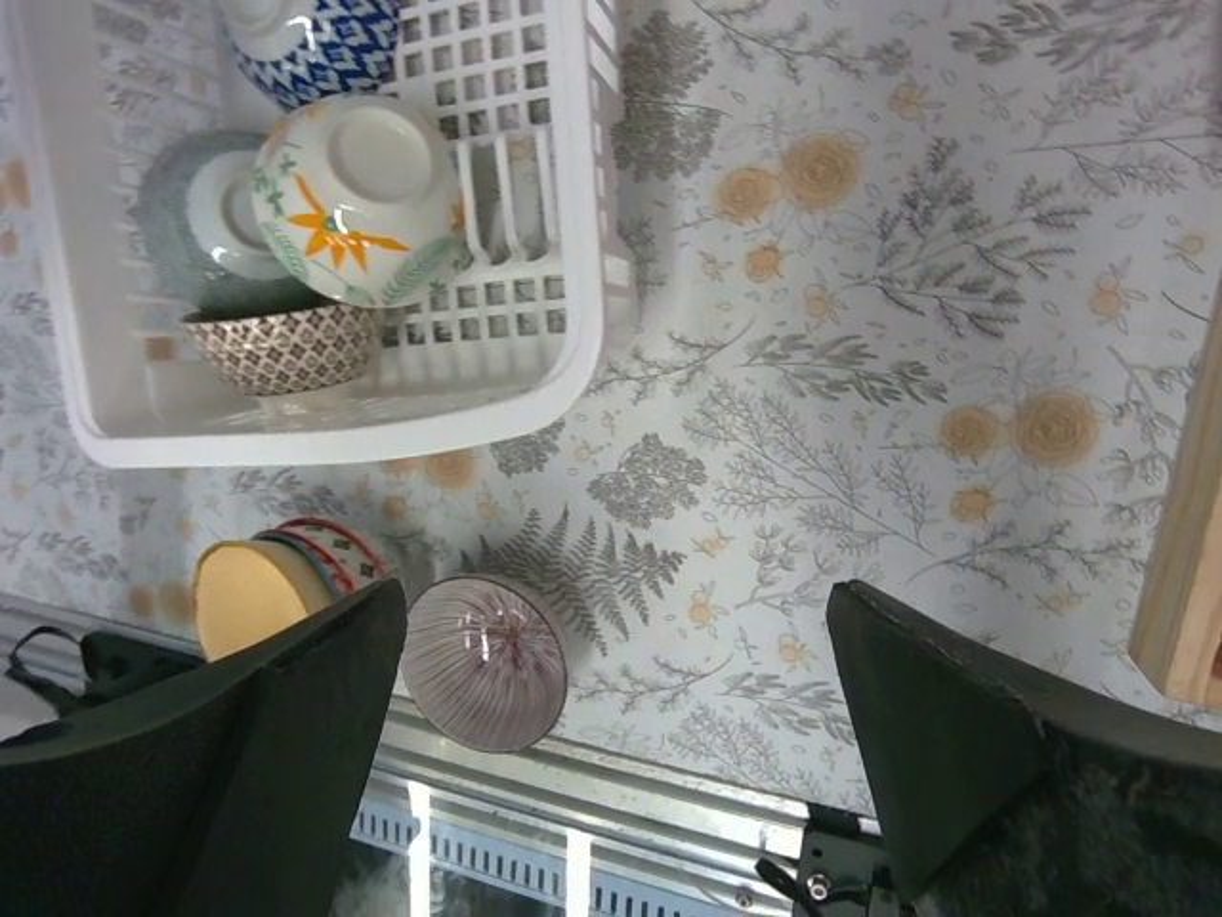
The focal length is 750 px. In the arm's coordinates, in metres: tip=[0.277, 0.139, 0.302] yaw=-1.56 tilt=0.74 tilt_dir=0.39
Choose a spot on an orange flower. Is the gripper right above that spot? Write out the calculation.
Orange flower: pixel (333, 237)
Spot straight below the gripper: (789, 404)
Offset right in the picture ≈ -0.218 m
Offset up in the picture ≈ 0.090 m
Picture right, in the arm's axes = (cos(yaw), sin(yaw)) = (cos(-1.56), sin(-1.56)) = (0.011, -1.000)
Picture up, in the arm's axes = (-sin(yaw), cos(yaw)) = (1.000, 0.011)
Move = offset right × picture right + offset up × picture up = -0.218 × (0.011, -1.000) + 0.090 × (1.000, 0.011) = (0.088, 0.219) m
Goal = tip + move = (0.277, 0.139) + (0.088, 0.219) = (0.365, 0.358) m
Distance to move = √(0.088² + 0.219²) = 0.236 m
Lined up (within 0.02 m)? 0.236 ≥ 0.02, so no
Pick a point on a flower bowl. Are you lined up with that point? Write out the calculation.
Flower bowl: pixel (358, 195)
Spot straight below the gripper: (789, 404)
Offset right in the picture ≈ -0.201 m
Offset up in the picture ≈ 0.109 m
Picture right, in the arm's axes = (cos(yaw), sin(yaw)) = (cos(-1.56), sin(-1.56)) = (0.011, -1.000)
Picture up, in the arm's axes = (-sin(yaw), cos(yaw)) = (1.000, 0.011)
Move = offset right × picture right + offset up × picture up = -0.201 × (0.011, -1.000) + 0.109 × (1.000, 0.011) = (0.107, 0.202) m
Goal = tip + move = (0.277, 0.139) + (0.107, 0.202) = (0.384, 0.341) m
Distance to move = √(0.107² + 0.202²) = 0.229 m
Lined up (within 0.02 m)? 0.229 ≥ 0.02, so no
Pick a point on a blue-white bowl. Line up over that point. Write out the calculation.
Blue-white bowl: pixel (302, 48)
Spot straight below the gripper: (789, 404)
Offset right in the picture ≈ -0.276 m
Offset up in the picture ≈ 0.204 m
Picture right, in the arm's axes = (cos(yaw), sin(yaw)) = (cos(-1.56), sin(-1.56)) = (0.011, -1.000)
Picture up, in the arm's axes = (-sin(yaw), cos(yaw)) = (1.000, 0.011)
Move = offset right × picture right + offset up × picture up = -0.276 × (0.011, -1.000) + 0.204 × (1.000, 0.011) = (0.201, 0.278) m
Goal = tip + move = (0.277, 0.139) + (0.201, 0.278) = (0.478, 0.417) m
Distance to move = √(0.201² + 0.278²) = 0.343 m
Lined up already (within 0.02 m)? 0.343 ≥ 0.02, so no
